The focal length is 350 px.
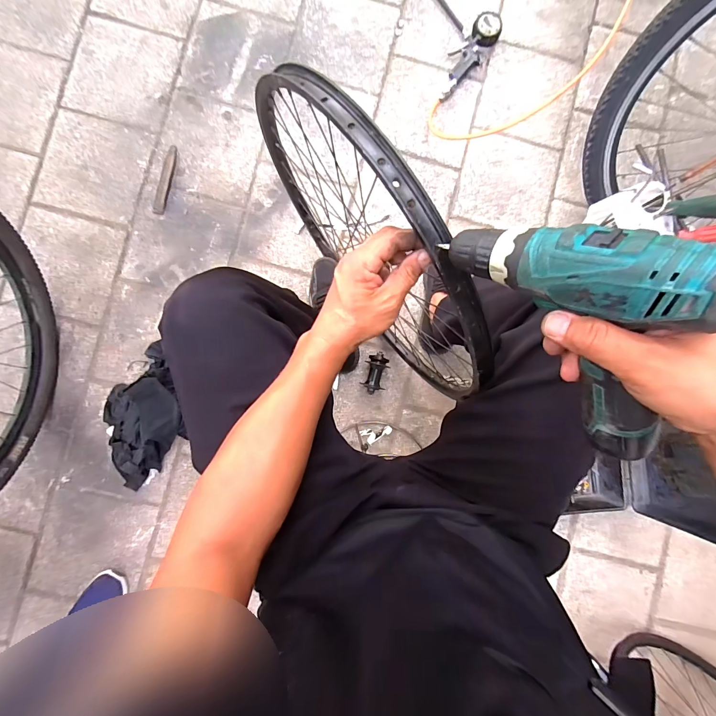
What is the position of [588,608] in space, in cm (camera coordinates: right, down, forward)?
(58.0, 63.2, 88.4)

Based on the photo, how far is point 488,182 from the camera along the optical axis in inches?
35.72

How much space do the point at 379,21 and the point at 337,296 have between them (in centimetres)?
96.1

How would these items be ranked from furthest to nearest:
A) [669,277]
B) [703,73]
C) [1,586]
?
[703,73] > [1,586] > [669,277]

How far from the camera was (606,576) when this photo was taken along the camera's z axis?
2.952 feet

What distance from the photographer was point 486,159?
0.91 m

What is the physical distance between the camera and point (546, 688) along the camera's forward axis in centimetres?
20.5

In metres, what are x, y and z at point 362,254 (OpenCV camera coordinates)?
(0.004, -0.100, 0.336)

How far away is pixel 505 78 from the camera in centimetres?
91.1

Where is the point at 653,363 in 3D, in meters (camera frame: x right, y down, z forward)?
(0.183, 0.003, 0.217)

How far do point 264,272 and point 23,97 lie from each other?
2.259 feet

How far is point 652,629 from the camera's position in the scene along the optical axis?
88.1 centimetres

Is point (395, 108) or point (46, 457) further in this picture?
point (395, 108)

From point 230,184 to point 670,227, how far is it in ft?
2.99

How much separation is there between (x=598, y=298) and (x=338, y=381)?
68.3cm

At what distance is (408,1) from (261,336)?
41.35 inches

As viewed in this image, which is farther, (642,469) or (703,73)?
(703,73)

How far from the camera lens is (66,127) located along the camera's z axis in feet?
2.75

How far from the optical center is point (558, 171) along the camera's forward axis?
912 millimetres

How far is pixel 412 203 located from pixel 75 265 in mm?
879

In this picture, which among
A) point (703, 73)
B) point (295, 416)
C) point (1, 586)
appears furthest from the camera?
point (703, 73)

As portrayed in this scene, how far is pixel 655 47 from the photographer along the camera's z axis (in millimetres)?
614

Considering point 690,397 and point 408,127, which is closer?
point 690,397
